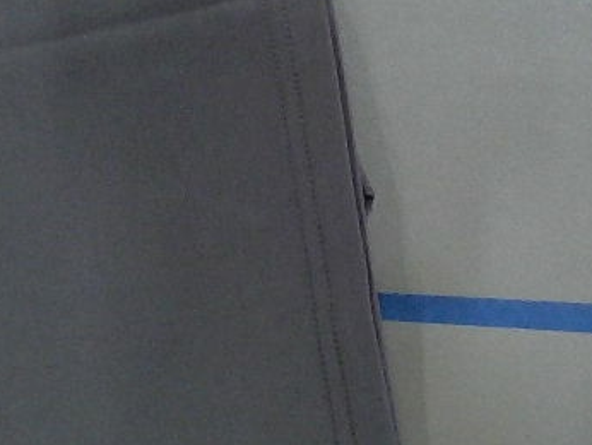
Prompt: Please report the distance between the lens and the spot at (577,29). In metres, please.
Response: Approx. 0.255 metres

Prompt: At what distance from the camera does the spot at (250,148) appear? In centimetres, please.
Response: Approx. 27.4 centimetres

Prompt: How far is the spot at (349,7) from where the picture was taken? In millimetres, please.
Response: Approx. 269 millimetres

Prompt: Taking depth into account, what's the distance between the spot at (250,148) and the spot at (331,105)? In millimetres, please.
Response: Approx. 31 millimetres

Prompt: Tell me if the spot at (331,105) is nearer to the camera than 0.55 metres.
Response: Yep

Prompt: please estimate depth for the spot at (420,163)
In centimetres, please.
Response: Approx. 26.7 centimetres

